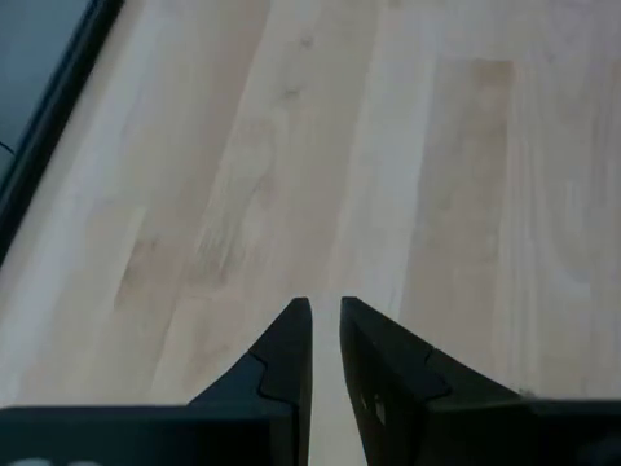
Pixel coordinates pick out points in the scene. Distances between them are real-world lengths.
est. distance the spot at pixel (x=448, y=259) to the spot at pixel (x=166, y=184): 197 millimeters
est. distance the spot at pixel (x=128, y=170) to the spot at pixel (x=43, y=321): 123 millimeters
est. distance the spot at pixel (x=120, y=425) to the spot at pixel (x=128, y=398): 242 millimeters
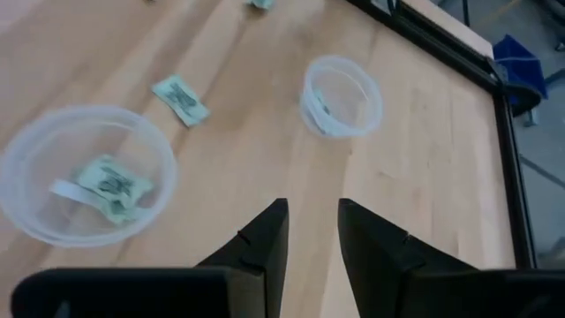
est. distance the spot at pixel (x=264, y=14) to the spot at pixel (x=267, y=170): 244 millimeters
est. distance the spot at pixel (x=528, y=250) to the spot at pixel (x=112, y=196): 541 millimeters
est. distance the spot at pixel (x=62, y=264) to the spot at pixel (x=514, y=104): 781 millimeters
